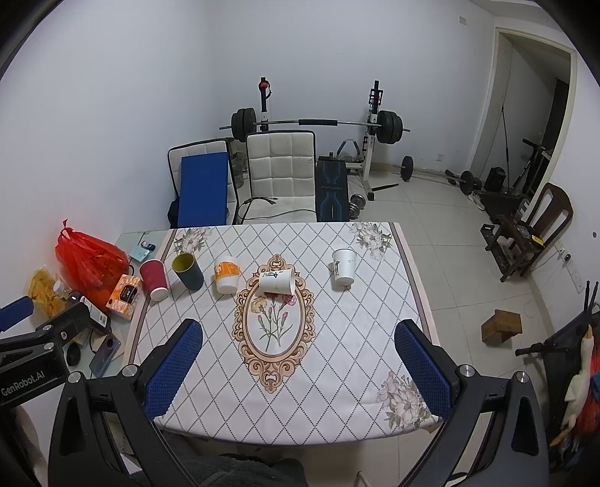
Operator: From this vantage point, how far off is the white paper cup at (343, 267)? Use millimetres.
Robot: 631
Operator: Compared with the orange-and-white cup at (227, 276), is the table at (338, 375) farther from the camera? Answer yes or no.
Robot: No.
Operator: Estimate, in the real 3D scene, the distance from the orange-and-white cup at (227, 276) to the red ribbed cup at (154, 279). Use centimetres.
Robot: 24.1
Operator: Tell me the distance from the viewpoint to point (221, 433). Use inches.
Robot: 15.5
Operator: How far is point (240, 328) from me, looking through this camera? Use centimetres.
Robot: 57.6
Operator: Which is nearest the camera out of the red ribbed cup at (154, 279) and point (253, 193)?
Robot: red ribbed cup at (154, 279)
